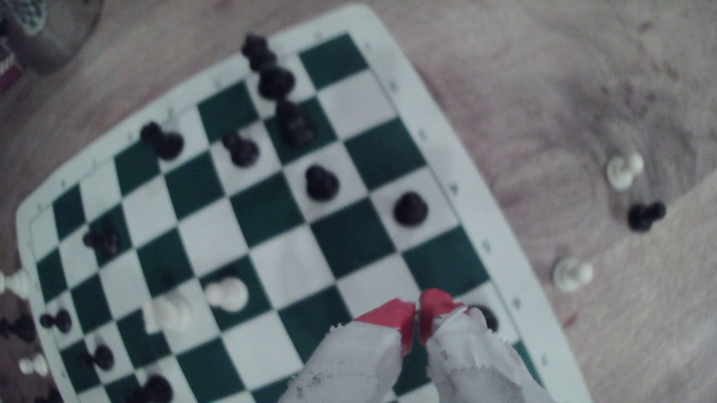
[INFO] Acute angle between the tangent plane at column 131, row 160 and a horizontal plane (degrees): 1°
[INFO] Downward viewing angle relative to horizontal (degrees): 74°
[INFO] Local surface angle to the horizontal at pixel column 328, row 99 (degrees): 0°
